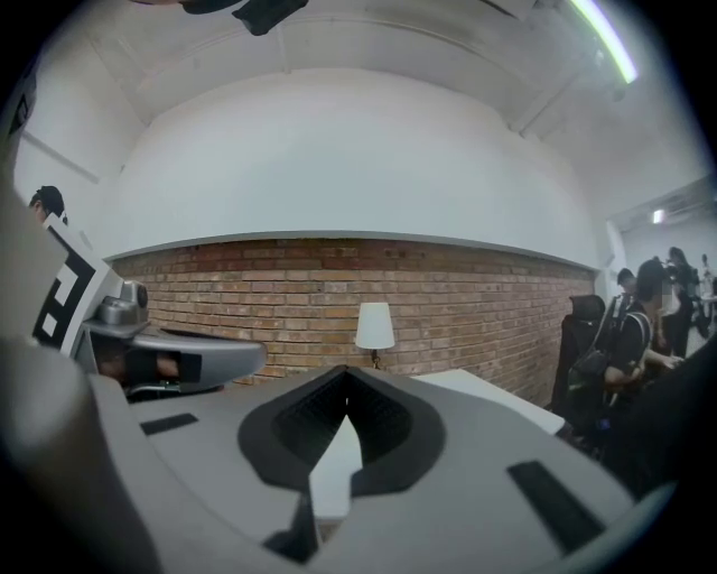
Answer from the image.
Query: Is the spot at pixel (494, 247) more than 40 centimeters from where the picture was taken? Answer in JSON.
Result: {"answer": true}
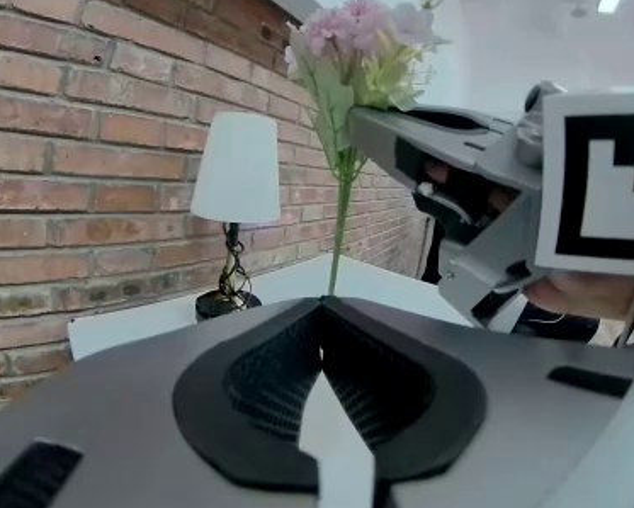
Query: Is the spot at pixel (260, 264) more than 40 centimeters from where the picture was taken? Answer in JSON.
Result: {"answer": true}
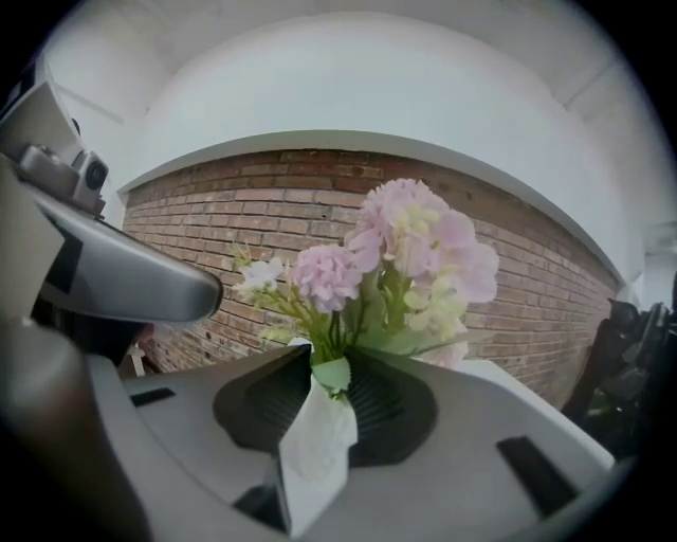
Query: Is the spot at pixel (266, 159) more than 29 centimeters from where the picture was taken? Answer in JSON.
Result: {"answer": true}
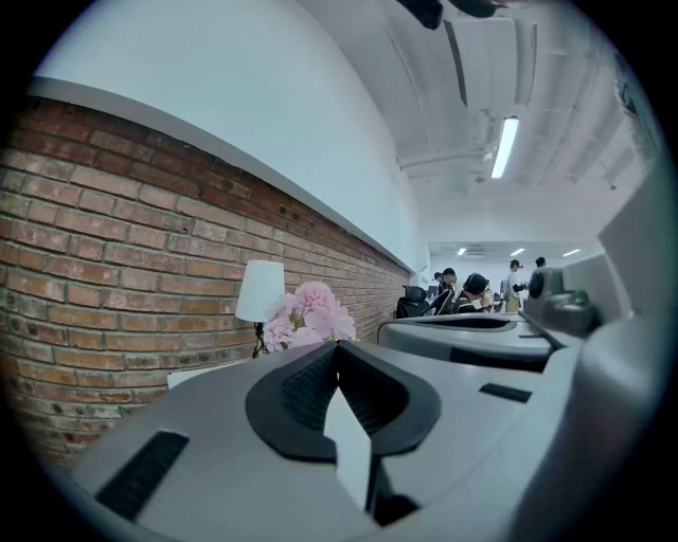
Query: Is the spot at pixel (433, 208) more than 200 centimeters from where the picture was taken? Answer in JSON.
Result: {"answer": true}
